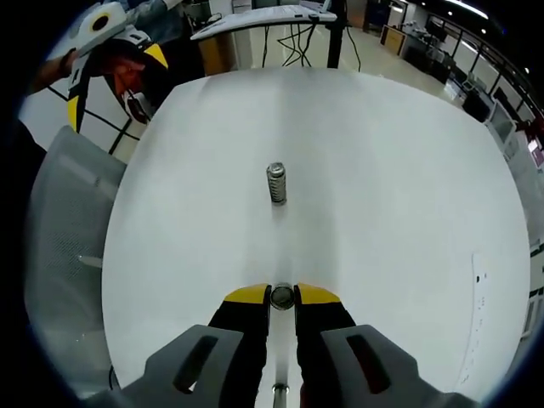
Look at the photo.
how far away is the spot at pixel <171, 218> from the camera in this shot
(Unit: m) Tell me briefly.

Roughly 0.186 m.

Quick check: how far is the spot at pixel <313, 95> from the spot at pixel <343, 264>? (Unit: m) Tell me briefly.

Approximately 0.272 m.

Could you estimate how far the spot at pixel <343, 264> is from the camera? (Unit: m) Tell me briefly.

Maybe 0.159 m.

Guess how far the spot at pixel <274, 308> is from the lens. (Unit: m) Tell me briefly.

Looks like 0.146 m.

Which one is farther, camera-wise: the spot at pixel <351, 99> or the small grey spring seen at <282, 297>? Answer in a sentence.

It's the spot at pixel <351, 99>.

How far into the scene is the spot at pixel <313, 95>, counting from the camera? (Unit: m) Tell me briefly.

Close to 0.266 m.

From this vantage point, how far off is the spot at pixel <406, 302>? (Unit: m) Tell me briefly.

Estimated at 0.136 m.

